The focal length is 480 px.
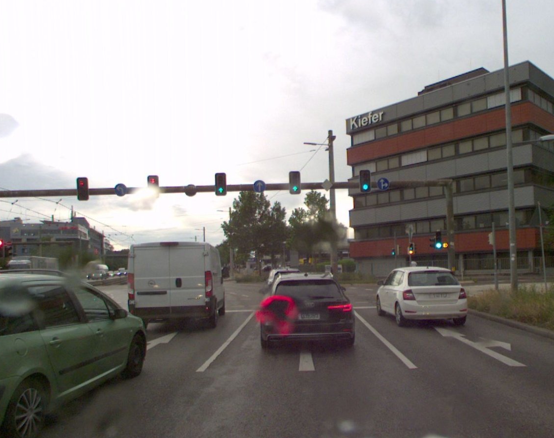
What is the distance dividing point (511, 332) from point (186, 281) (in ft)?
24.4

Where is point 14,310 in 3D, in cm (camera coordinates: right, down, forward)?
(-213, 75, 397)

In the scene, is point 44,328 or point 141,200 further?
point 141,200

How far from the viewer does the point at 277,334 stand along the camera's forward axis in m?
8.04

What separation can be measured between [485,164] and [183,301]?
44004mm

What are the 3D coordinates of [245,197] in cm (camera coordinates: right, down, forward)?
(-347, -223, 5463)

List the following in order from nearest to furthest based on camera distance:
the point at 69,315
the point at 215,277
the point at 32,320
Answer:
1. the point at 32,320
2. the point at 69,315
3. the point at 215,277

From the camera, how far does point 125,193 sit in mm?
22799

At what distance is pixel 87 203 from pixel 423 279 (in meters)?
16.8

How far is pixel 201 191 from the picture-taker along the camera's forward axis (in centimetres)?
2271

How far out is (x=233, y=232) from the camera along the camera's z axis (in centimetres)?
5661

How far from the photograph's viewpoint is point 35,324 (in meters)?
4.42

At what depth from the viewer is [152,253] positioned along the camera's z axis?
11.6 m

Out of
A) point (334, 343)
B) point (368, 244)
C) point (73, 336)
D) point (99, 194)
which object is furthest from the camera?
point (368, 244)

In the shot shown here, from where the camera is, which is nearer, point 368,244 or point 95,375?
point 95,375

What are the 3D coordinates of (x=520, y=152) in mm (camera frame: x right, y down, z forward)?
(23518, -6261, 45357)

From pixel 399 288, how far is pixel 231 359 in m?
5.34

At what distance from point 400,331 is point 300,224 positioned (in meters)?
34.9

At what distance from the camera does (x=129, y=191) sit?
74.8 ft

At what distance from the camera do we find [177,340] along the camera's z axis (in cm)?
1018

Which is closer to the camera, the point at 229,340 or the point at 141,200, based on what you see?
the point at 229,340

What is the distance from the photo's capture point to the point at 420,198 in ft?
176

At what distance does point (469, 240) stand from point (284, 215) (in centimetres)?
2029
